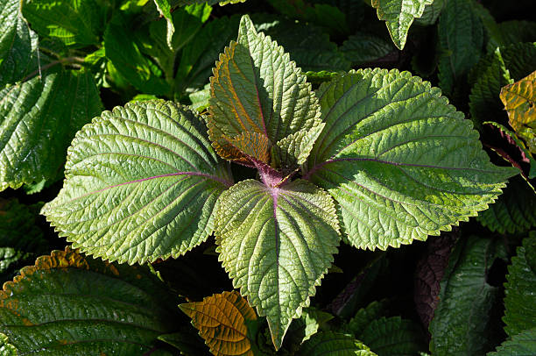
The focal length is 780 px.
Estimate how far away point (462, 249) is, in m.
0.379
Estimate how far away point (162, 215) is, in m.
0.301
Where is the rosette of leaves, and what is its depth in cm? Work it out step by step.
Location: (298, 160)
Edges: (45, 205), (515, 170)
Apparent size = sqrt((515 - 45)**2 + (205 - 170)**2) = 471 px
Physical size ~ 18.5 cm
Distance = focal length * physical size / apparent size = 780 * 18.5 / 471 = 30.6 cm
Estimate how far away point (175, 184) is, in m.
0.308
